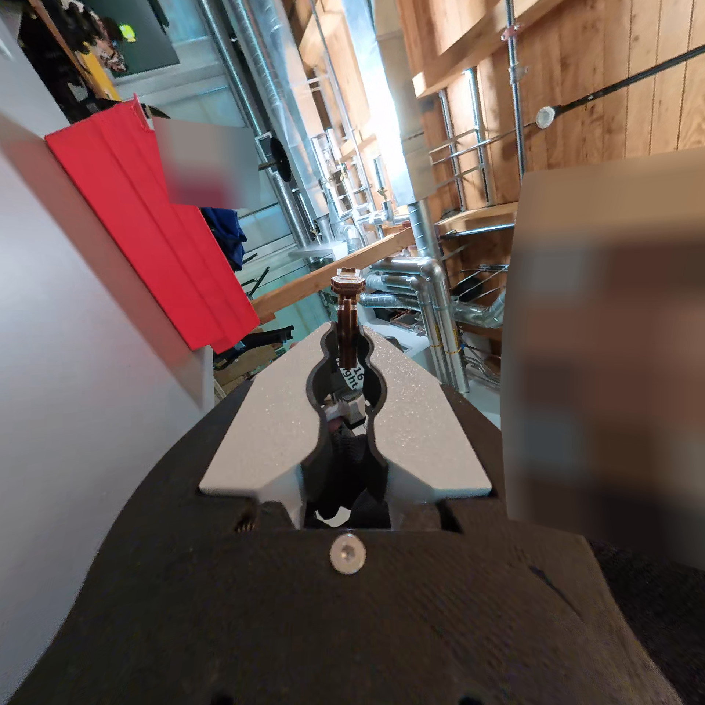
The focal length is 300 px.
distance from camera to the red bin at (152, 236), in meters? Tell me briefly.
The camera sees the red bin at (152, 236) at a depth of 0.36 m.
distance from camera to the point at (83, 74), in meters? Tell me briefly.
The camera sees the point at (83, 74) at a depth of 2.41 m.
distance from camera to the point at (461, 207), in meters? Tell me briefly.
The camera sees the point at (461, 207) at a depth of 3.25 m.
